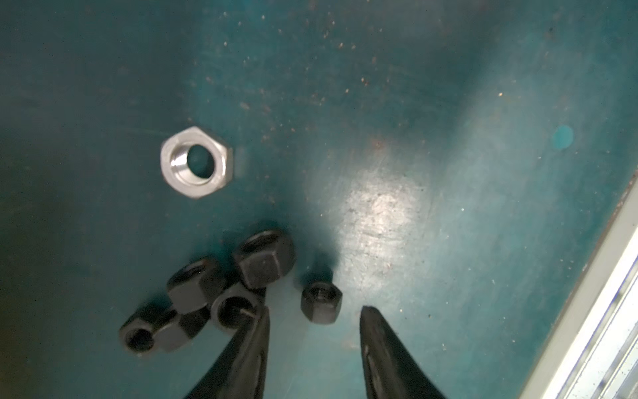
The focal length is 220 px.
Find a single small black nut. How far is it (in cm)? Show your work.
Pixel: (320, 303)
Edge pixels: (301, 299), (341, 306)
Apparent size = sqrt((341 - 301)^2 + (306 - 299)^2) = 41 px
Actual size: about 1.9 cm
Depth = focal length * actual size / apparent size = 220 * 1.9 / 41 = 10.2 cm
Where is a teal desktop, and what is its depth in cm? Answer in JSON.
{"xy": [431, 104], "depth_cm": 9.9}
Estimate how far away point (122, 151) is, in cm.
8.9
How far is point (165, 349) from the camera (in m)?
0.091
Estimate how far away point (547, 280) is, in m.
0.130
